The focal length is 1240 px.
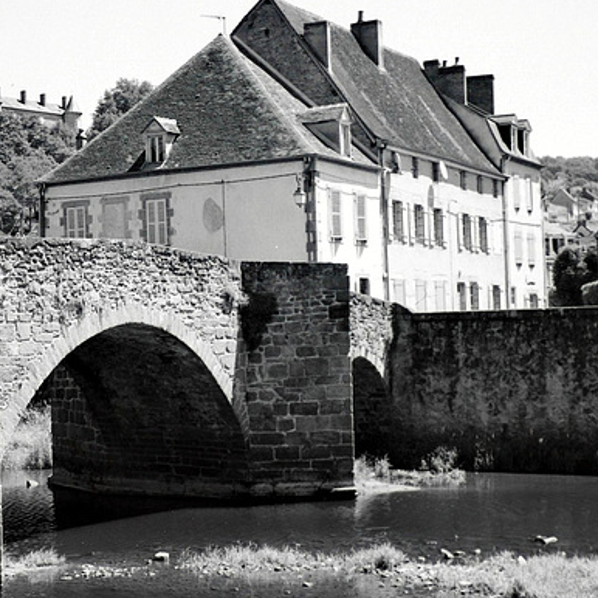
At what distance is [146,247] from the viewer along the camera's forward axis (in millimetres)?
16553

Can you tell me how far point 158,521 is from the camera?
18.1 metres

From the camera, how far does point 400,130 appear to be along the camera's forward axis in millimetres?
33740

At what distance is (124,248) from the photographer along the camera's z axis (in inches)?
636

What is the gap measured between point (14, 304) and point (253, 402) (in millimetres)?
5942

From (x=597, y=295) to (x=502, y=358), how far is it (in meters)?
30.0

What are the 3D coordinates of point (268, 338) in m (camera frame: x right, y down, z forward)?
(-0.47, 0.61, 19.29)

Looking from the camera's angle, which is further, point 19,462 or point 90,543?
point 19,462

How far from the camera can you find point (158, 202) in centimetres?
2938

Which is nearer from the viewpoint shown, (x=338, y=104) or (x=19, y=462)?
(x=19, y=462)

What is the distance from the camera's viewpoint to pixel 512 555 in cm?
1496

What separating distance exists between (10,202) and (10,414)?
156 ft

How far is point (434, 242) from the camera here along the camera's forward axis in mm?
34920

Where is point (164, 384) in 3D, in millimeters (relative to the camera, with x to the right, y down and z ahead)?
(-2066, 1325, 19118)

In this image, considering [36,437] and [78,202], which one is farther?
[78,202]

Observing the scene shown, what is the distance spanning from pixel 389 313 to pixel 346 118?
7.17 metres

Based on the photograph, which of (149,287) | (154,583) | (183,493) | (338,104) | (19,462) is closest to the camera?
(154,583)

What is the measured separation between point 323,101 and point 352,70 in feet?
8.60

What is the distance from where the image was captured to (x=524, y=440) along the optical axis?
23.6m

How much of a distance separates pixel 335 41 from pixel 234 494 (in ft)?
58.4

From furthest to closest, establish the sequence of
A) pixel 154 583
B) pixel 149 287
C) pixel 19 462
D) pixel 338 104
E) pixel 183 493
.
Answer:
1. pixel 338 104
2. pixel 19 462
3. pixel 183 493
4. pixel 149 287
5. pixel 154 583

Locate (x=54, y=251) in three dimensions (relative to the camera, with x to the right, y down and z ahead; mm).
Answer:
(-2937, -569, 14857)

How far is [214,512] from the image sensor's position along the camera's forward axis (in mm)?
18771
